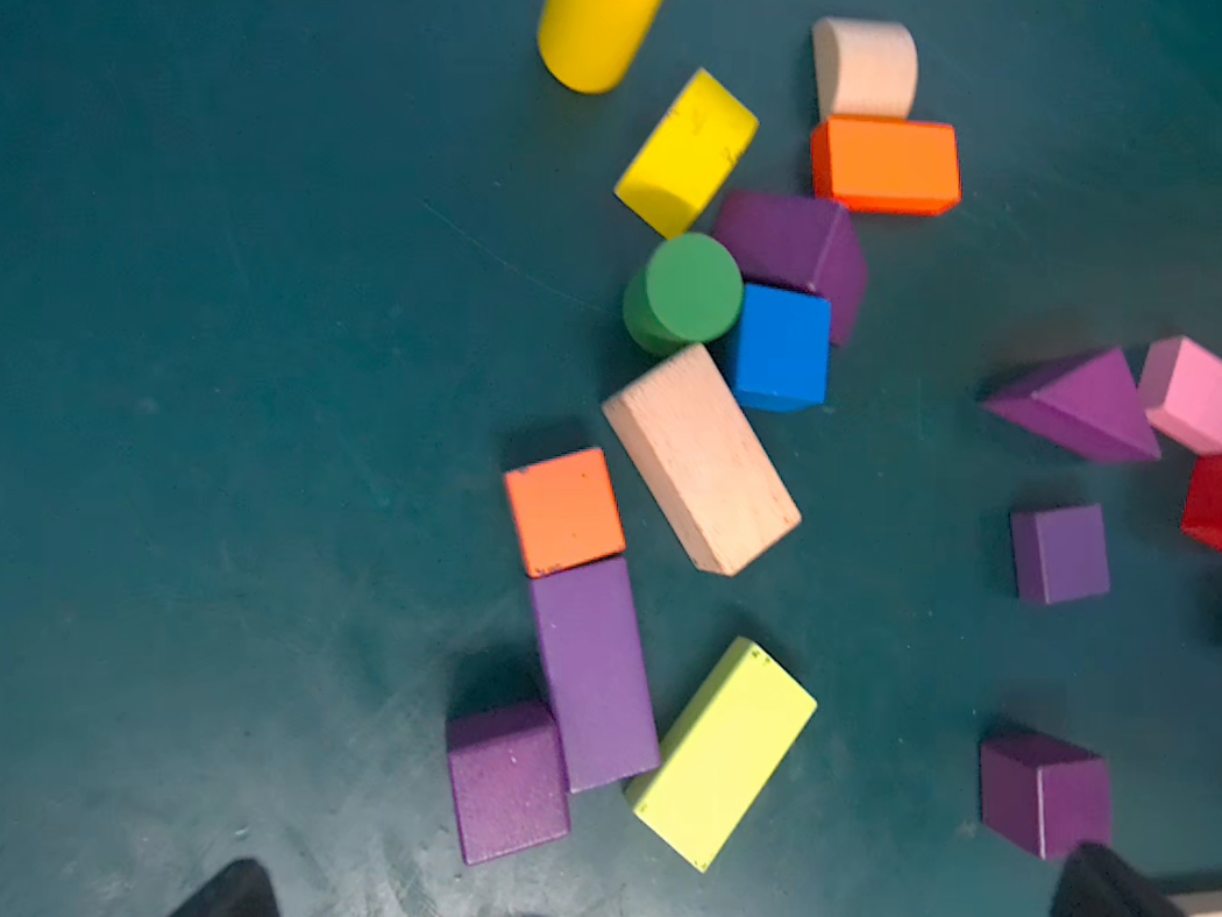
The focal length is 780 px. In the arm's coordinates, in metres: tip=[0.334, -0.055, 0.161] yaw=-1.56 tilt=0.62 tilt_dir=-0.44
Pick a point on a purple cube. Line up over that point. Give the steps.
Purple cube: pixel (506, 782)
Spot straight below the gripper: (512, 648)
Error right in the image ≈ -0.004 m
Error up in the image ≈ -0.028 m
Image right, in the arm's axes = (cos(yaw), sin(yaw)) = (cos(-1.56), sin(-1.56)) = (0.011, -1.000)
Image up, in the arm's axes = (-sin(yaw), cos(yaw)) = (1.000, 0.011)
Move = error right × image right + error up × image up = -0.004 × (0.011, -1.000) + (-0.028) × (1.000, 0.011) = (-0.028, 0.004) m
Goal = tip + move = (0.334, -0.055) + (-0.028, 0.004) = (0.306, -0.051) m
Distance to move = √((-0.028)² + 0.004²) = 0.028 m
Lined up before the move (within 0.02 m)? 0.028 ≥ 0.02, so no
